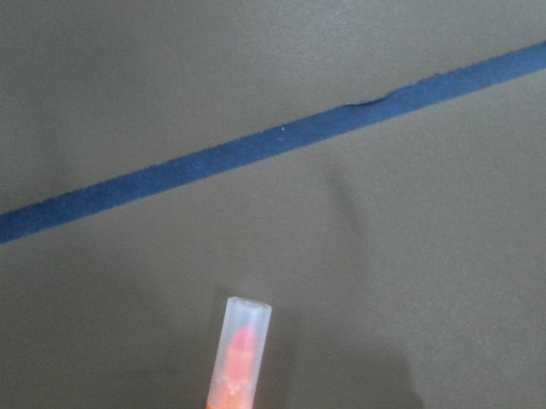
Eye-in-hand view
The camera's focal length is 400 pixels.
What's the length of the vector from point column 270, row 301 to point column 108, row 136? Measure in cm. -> Approximately 8.5 centimeters.
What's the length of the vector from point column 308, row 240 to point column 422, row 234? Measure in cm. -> Approximately 4.3 centimeters.
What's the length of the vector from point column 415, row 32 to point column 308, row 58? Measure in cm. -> Approximately 4.3 centimeters.
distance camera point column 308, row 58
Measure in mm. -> Approximately 151 millimeters.
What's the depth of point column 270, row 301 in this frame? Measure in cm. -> Approximately 14.7 centimeters.
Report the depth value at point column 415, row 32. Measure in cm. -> Approximately 15.3 centimeters.
